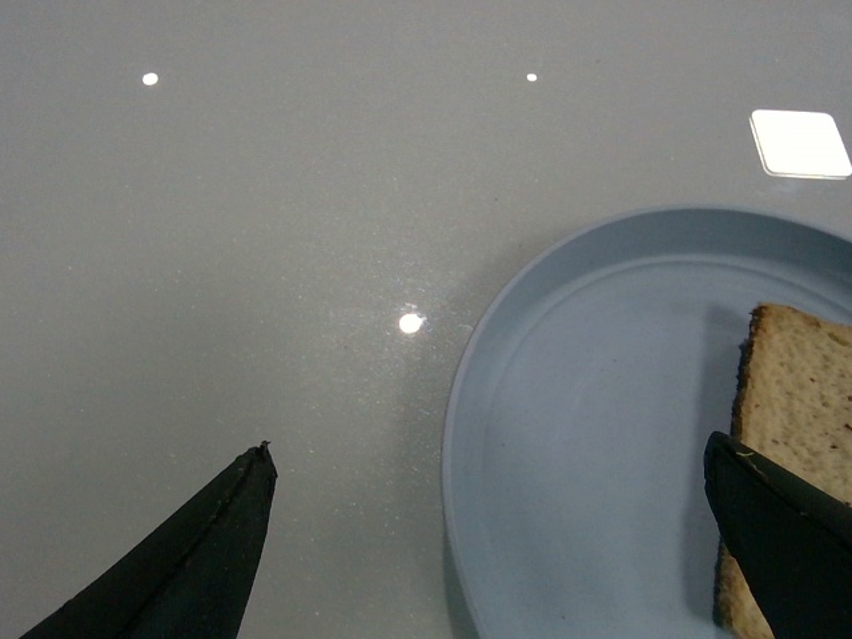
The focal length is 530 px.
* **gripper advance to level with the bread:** 5.7 cm
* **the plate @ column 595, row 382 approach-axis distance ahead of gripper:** 7.9 cm
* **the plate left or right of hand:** Right
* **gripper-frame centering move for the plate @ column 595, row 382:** Right by 5.3 cm, down by 4.4 cm
